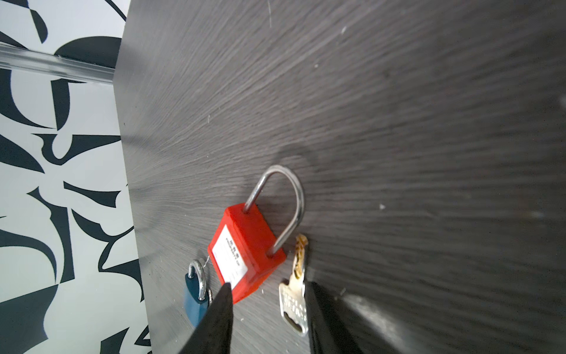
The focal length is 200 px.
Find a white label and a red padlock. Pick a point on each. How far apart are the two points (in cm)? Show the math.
White label: at (230, 263), depth ≈ 11.4 cm
Red padlock: at (246, 253), depth ≈ 10.0 cm
Gap in the image plane ≈ 1.5 cm
Depth gap = 11.4 - 10.0 = 1.4 cm
Straight-line distance = √(gap in the image plane² + depth gap²) = √(1.5² + 1.4²) = 2.1 cm
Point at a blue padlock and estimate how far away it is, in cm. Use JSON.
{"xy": [197, 293], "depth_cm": 19.2}
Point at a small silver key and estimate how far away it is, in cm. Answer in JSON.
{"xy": [291, 293], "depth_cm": 10.7}
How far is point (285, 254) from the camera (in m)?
0.107
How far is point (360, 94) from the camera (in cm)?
7.2
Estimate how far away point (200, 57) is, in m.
0.158
